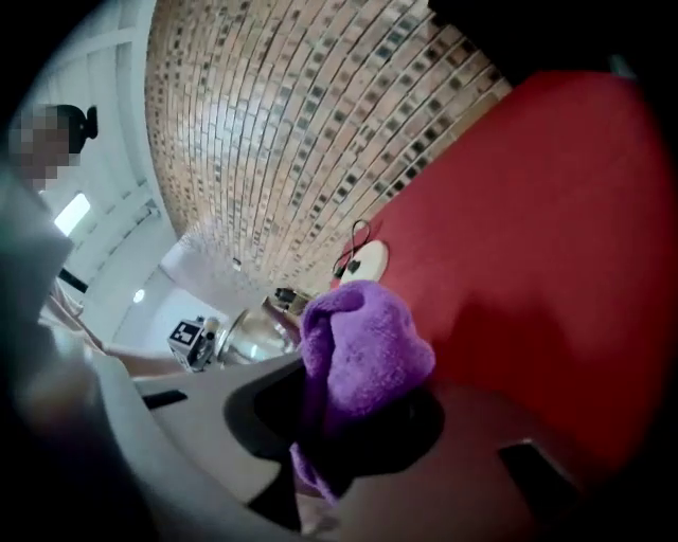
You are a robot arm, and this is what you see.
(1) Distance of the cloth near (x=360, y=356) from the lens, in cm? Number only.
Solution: 7.0
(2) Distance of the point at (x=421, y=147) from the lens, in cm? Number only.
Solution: 47.1
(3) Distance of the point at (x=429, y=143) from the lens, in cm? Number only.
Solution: 44.8
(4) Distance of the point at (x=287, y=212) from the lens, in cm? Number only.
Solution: 89.6
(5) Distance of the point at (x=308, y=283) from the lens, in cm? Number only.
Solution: 149.2
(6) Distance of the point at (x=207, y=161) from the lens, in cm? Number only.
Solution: 69.9
